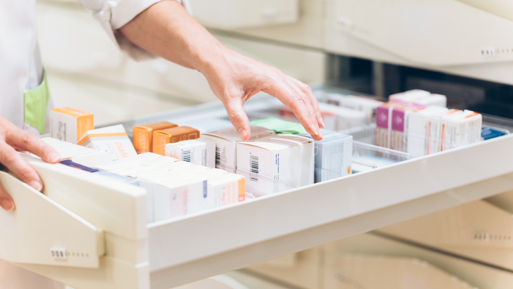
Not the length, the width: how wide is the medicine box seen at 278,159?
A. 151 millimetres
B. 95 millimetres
B. 95 millimetres
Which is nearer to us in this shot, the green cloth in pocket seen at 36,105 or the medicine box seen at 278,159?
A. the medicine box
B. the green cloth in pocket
A. the medicine box
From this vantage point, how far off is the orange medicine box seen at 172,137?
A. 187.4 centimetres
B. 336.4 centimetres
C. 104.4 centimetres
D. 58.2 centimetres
C. 104.4 centimetres
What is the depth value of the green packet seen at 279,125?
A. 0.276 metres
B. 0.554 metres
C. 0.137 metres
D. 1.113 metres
D. 1.113 metres
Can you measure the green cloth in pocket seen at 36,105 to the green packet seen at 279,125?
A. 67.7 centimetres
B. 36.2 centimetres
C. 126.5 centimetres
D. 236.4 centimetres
B. 36.2 centimetres
